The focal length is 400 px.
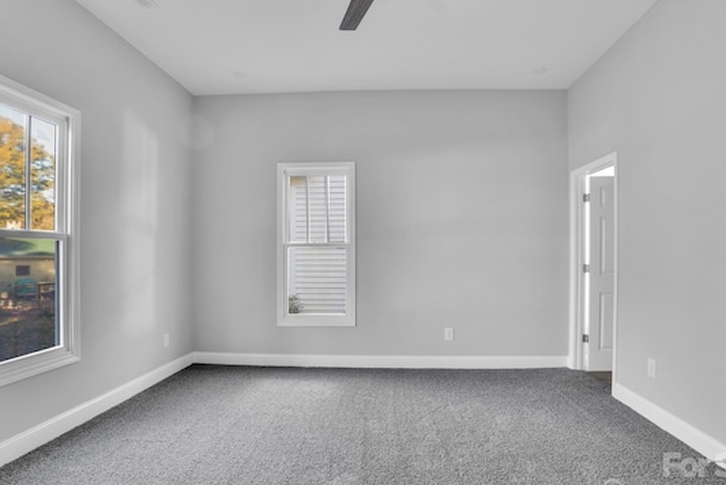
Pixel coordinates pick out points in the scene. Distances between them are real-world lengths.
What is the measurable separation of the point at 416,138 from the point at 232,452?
10.5ft

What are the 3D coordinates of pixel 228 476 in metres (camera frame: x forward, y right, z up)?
(2.14, -0.71, -1.23)

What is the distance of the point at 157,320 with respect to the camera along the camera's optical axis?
3.66 meters

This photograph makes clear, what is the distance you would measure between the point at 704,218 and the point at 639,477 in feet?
4.87

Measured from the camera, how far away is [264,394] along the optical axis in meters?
3.38

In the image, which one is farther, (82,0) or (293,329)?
(293,329)

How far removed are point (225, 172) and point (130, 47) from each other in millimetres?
1378

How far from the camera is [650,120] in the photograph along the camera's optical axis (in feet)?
9.15

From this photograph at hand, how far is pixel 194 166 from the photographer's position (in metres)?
4.31

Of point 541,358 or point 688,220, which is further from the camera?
point 541,358

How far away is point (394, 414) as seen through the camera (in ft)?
9.63

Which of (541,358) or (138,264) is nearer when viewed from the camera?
(138,264)

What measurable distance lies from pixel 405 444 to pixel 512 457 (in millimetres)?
625

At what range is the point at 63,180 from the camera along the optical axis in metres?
2.68

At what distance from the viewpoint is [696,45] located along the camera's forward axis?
2362 mm

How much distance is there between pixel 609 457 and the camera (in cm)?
231

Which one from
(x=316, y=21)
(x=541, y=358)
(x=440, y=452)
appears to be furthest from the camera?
(x=541, y=358)

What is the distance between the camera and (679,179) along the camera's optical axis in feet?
8.30

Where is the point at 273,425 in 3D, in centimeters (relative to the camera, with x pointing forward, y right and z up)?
(277, -61, -125)

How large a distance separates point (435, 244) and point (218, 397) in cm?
243

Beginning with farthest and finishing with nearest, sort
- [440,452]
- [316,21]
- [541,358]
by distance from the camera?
1. [541,358]
2. [316,21]
3. [440,452]

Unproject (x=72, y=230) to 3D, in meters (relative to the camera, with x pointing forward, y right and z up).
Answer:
(2.70, -1.93, 0.08)

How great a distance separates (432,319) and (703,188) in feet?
8.11
